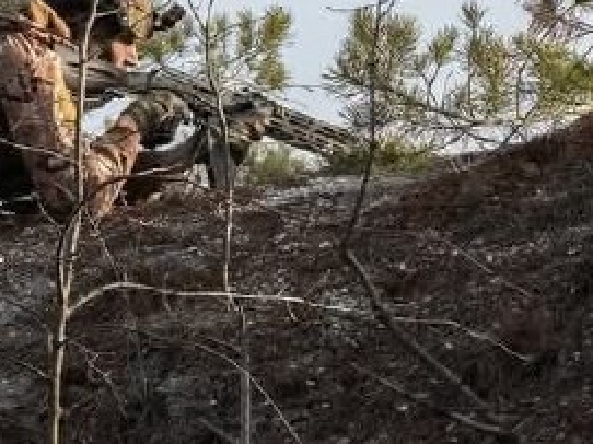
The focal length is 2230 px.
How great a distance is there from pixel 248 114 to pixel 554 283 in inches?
86.2

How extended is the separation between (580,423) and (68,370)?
2.08m

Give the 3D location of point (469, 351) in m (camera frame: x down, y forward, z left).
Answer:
(0.45, 7.83, -0.59)

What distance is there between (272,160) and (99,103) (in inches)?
43.4

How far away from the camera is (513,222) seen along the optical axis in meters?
9.00

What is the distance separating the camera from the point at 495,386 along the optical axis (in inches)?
299

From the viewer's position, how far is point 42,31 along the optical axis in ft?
30.7

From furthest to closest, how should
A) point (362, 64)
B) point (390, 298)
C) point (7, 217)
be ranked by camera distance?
point (7, 217)
point (390, 298)
point (362, 64)

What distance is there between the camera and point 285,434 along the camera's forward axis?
764 cm

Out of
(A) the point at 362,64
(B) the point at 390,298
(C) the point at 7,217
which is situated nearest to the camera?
(A) the point at 362,64

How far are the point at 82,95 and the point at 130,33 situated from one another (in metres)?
4.61

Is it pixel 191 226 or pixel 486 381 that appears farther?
pixel 191 226

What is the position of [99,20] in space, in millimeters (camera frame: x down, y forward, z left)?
(-890, 9817, 868)

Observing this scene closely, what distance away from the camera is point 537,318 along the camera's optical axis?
25.9 ft

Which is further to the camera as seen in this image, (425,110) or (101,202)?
(101,202)

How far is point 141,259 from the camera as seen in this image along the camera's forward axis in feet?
29.9

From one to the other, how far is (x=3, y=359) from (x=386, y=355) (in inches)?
54.1

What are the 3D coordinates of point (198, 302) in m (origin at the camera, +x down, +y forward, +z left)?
(0.32, 8.70, 0.38)

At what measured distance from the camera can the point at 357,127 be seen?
7858 millimetres

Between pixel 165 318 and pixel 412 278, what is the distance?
0.96m

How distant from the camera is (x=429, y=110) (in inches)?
292

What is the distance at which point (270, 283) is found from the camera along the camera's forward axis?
887 centimetres

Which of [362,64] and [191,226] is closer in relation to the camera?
[362,64]
